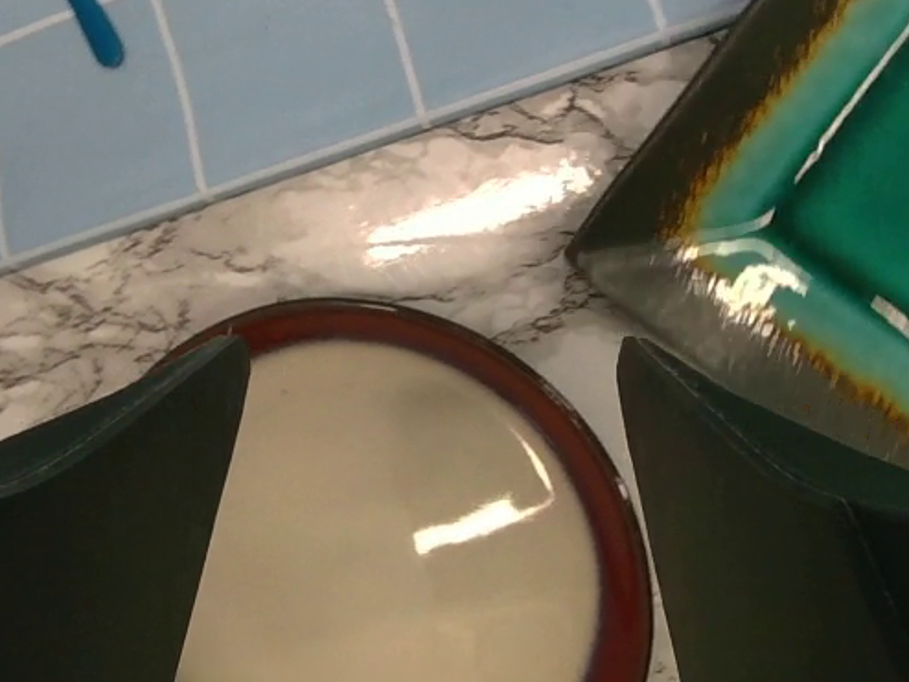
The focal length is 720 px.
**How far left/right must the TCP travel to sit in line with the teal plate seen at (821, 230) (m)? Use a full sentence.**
The TCP must translate sideways to align with the teal plate seen at (821, 230), by 0.113 m to the right.

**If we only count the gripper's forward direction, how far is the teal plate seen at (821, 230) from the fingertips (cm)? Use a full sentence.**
For the fingertips to be even with the teal plate seen at (821, 230), the arm must advance 6.2 cm.

